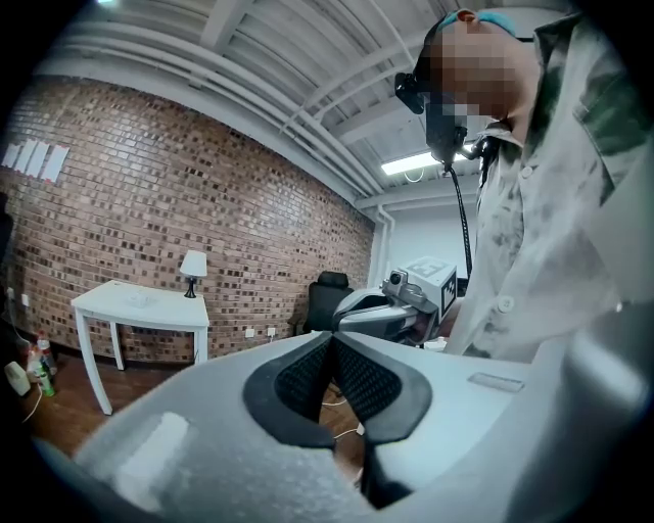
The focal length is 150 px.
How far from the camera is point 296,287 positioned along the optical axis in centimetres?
180.5

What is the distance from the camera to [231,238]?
1246mm

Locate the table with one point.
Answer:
(144,303)

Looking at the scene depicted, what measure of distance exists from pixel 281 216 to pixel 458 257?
2607mm

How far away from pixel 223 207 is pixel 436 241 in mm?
2905

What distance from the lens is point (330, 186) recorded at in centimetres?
210.6

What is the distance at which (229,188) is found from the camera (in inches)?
46.48

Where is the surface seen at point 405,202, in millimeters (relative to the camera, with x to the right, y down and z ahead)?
(1251, -931, 2286)

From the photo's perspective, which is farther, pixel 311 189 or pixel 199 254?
pixel 311 189

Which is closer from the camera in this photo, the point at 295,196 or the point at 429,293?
the point at 429,293

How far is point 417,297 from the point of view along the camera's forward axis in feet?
0.575

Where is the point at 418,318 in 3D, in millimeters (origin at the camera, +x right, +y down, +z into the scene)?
(116, 76, 176)

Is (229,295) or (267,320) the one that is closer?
(229,295)

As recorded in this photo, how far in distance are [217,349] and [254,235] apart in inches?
46.10

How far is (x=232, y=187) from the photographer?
1.201 meters

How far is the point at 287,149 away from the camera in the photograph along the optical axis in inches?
61.17

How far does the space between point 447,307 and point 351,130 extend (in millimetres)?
1876

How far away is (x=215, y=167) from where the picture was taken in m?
1.057
